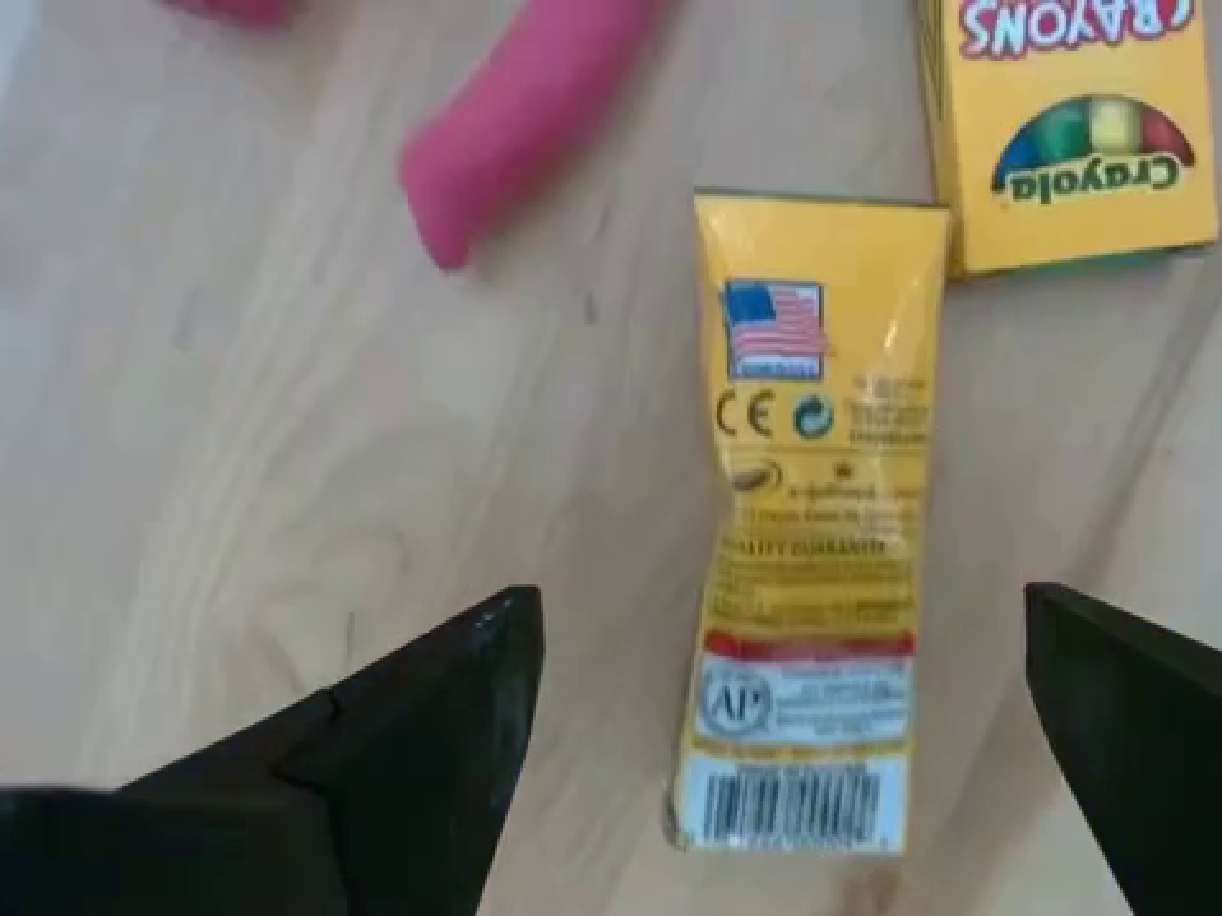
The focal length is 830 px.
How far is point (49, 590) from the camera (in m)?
0.143
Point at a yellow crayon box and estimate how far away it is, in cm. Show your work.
Position in the image: (1065, 80)
Edge pixels: (933, 138), (1210, 115)
Apparent span = sqrt((1210 - 933)**2 + (138 - 115)**2) = 278 px
True span ~ 4.1 cm
Depth = focal length * true span / apparent span = 830 * 4.1 / 278 = 12.2 cm
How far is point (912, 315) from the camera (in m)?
0.122
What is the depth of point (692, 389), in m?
0.138
